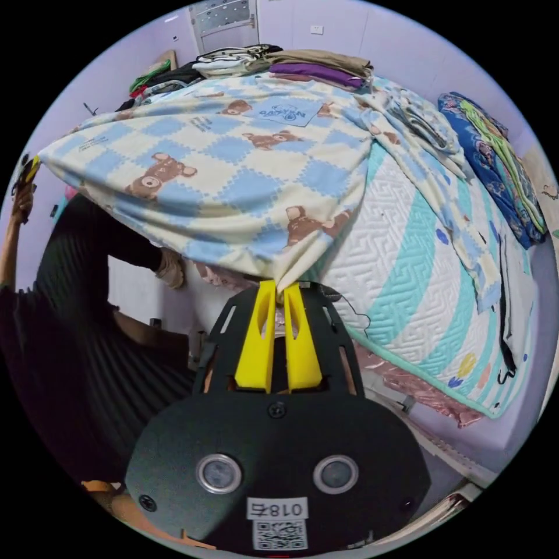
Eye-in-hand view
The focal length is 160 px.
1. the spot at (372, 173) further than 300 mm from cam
No
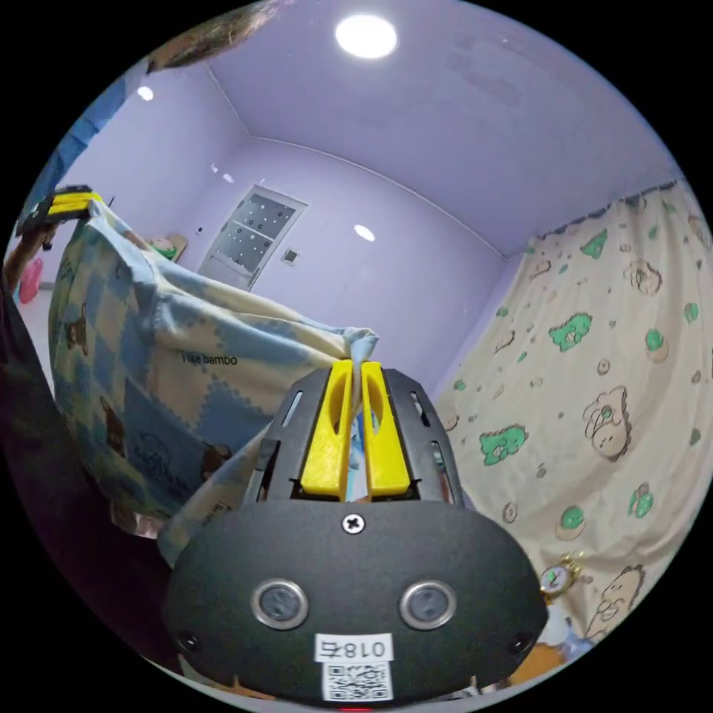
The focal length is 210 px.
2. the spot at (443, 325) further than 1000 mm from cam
Yes
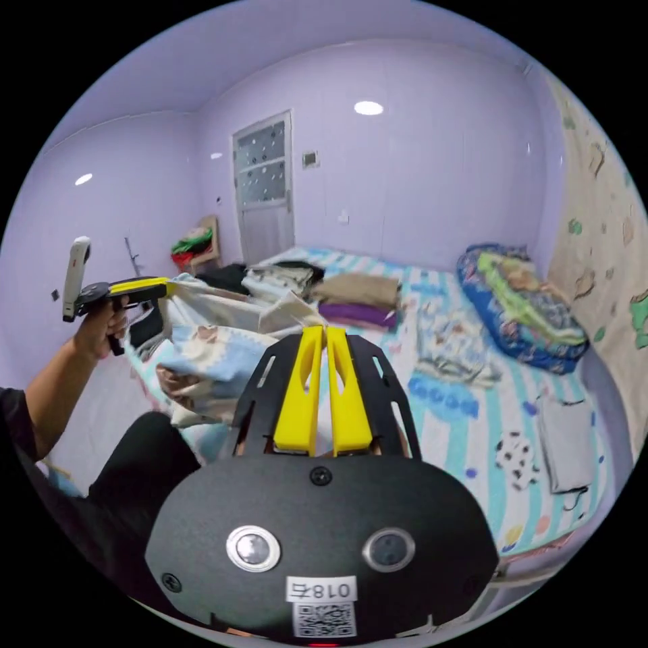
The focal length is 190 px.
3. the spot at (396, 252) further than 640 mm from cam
Yes
